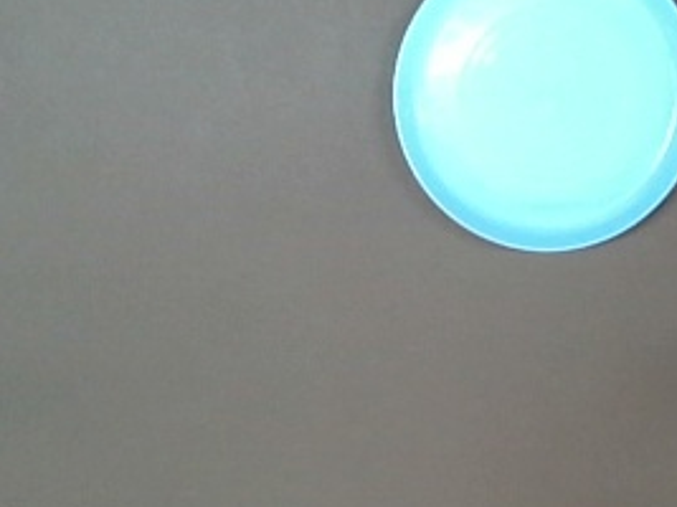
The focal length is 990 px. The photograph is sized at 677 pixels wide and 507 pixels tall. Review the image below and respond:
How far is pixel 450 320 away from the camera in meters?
0.63

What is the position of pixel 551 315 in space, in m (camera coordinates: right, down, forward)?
(0.135, 0.040, 0.613)

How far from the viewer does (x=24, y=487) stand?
2.360ft

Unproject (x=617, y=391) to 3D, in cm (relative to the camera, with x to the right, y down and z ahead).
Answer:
(17.8, 8.9, 60.9)

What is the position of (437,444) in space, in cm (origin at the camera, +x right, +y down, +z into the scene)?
(6.6, 12.6, 64.4)

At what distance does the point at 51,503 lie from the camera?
28.20 inches

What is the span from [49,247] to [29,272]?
0.075 feet

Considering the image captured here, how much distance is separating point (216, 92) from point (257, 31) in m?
0.05

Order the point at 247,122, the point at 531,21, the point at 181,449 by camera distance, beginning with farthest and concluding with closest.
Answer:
the point at 181,449 → the point at 247,122 → the point at 531,21

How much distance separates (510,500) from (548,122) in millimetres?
248

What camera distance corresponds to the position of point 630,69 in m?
0.57

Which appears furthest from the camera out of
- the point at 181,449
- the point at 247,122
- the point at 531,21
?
the point at 181,449

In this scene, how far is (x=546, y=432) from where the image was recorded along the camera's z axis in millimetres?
625

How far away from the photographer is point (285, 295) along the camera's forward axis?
0.65 meters

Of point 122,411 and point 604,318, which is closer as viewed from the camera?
point 604,318

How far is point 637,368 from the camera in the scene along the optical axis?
1.982ft

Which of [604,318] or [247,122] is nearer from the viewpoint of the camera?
[604,318]

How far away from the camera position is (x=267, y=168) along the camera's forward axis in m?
0.64

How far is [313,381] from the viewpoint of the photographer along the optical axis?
658 mm

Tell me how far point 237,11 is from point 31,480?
13.68 inches

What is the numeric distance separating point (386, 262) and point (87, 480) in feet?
0.85

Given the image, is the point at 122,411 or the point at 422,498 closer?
the point at 422,498

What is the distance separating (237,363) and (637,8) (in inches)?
13.44
